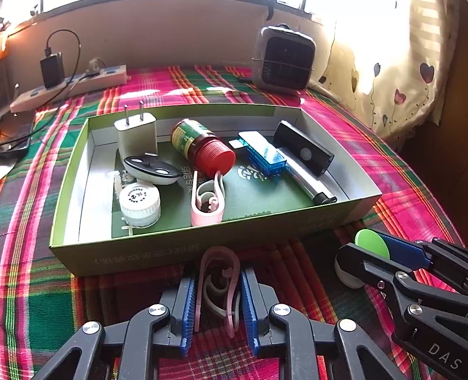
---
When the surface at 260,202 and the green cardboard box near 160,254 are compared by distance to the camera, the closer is the green cardboard box near 160,254.
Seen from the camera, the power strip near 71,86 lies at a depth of 28.6 centimeters.
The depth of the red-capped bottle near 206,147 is 16.5 centimeters.
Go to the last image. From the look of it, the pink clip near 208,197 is 15.0 centimeters from the camera.
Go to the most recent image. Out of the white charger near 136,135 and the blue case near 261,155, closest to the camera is the white charger.
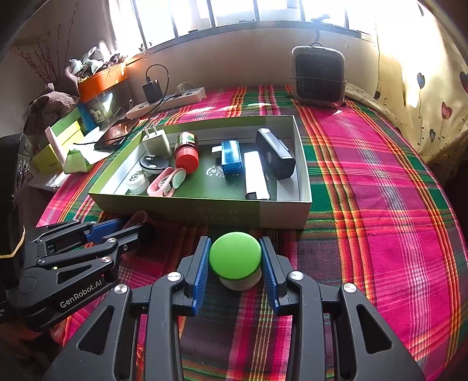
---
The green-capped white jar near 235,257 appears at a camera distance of 10.5 centimeters.
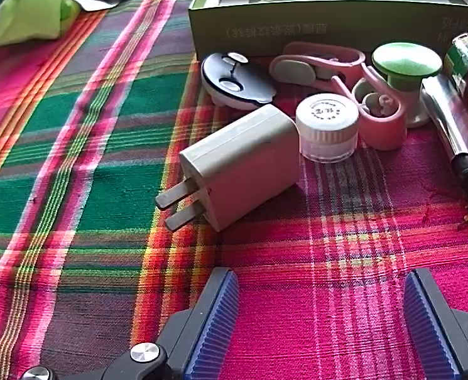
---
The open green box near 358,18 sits 20.0 centimeters from the camera.
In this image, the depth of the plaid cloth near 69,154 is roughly 19.7 centimeters.
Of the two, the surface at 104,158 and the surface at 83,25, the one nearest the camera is the surface at 104,158.
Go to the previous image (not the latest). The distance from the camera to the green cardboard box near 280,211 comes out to 12.8 centimeters.
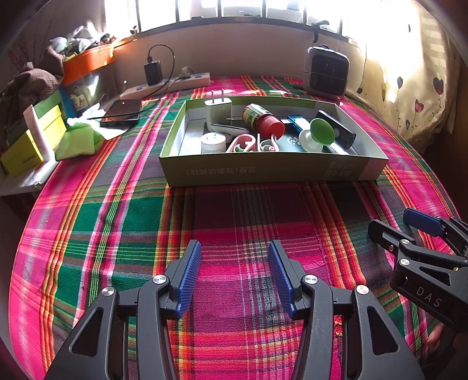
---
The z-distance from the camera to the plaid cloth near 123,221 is 14.1 centimeters.
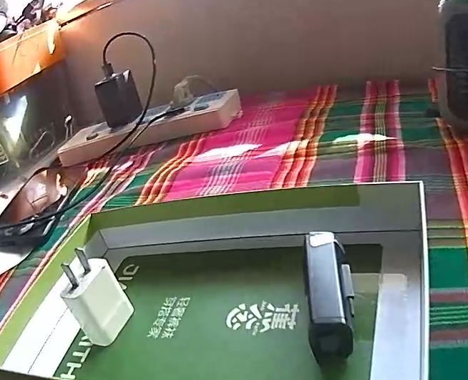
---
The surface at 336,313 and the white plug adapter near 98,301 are 13.8 centimeters apart.
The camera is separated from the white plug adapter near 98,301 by 24.1 centimeters.
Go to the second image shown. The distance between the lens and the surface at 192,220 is 15.9 centimeters.
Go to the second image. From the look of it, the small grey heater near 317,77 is 27.0 centimeters from the camera.
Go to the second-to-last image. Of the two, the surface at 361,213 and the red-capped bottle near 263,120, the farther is the red-capped bottle near 263,120.
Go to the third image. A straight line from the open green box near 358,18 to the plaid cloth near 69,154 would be 17.8 centimeters long.
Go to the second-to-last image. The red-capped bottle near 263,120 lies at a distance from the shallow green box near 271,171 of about 7.7 centimeters.
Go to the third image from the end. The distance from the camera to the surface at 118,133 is 20.2 centimeters.
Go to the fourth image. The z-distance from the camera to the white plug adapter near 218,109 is 20.2 centimeters.
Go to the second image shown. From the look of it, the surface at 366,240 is 12.1 centimeters from the camera.
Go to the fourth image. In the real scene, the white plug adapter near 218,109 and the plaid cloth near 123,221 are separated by 16.6 centimeters, point to point.
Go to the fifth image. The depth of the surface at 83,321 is 23.9 centimeters.
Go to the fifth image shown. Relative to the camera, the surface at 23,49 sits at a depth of 63.1 centimeters.
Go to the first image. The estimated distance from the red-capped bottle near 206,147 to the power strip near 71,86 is 33.8 centimeters.
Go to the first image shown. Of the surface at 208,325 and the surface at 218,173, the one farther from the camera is the surface at 218,173.
